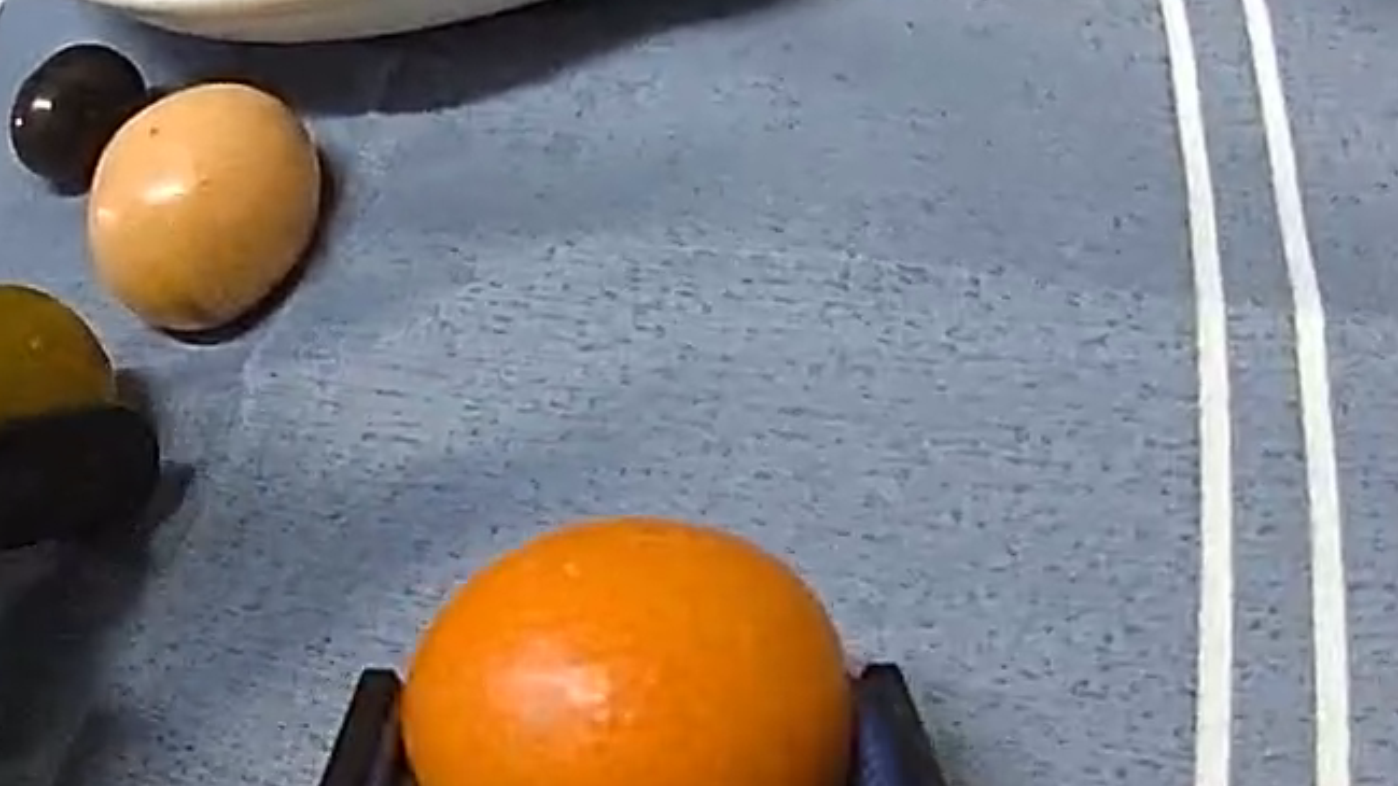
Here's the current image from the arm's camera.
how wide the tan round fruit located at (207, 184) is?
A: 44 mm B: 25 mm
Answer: A
